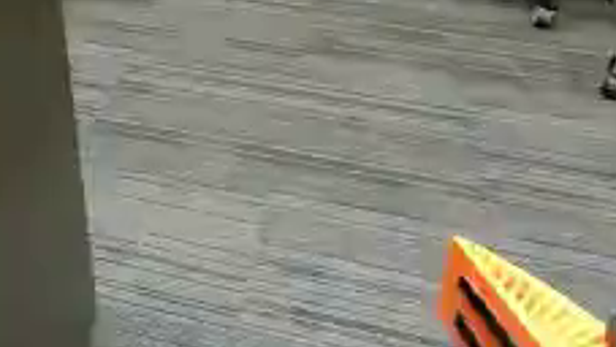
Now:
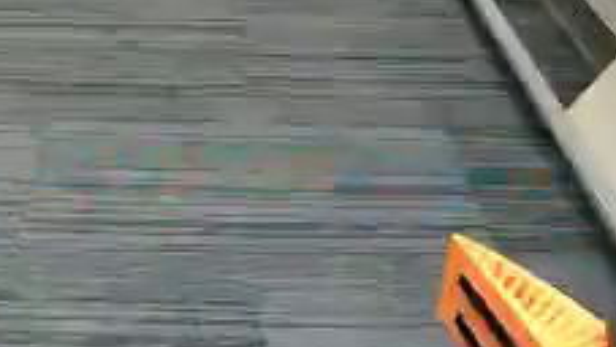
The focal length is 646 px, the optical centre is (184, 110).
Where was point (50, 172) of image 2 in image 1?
[269, 250]
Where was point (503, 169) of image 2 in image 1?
out of view
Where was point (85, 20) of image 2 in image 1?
[304, 87]
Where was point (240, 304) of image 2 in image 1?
out of view
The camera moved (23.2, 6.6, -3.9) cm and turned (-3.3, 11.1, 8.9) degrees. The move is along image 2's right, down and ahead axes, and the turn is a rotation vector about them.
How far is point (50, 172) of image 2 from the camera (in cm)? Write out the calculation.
Same point in image 1: (269, 250)
Lens distortion: small
Without the rotation = (269, 250) rotated by (3.3, -11.1, -8.9) degrees = (161, 206)
Disparity in x = 161 - 50 = 111 px
Pixels from centre = 161 - 184 = -23 px
Depth = (focal length × move right - pixels from centre × move ahead) / disparity = (646 × 23.2 - (-23) × (-3.9)) / 111 = (14987.2 - 89.7) / 111 = 14897.5 / 111 = 134.2 cm
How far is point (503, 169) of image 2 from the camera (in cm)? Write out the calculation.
Same point in image 1: out of view, so can't triangulate
Estimated depth ≈ 135.7 cm
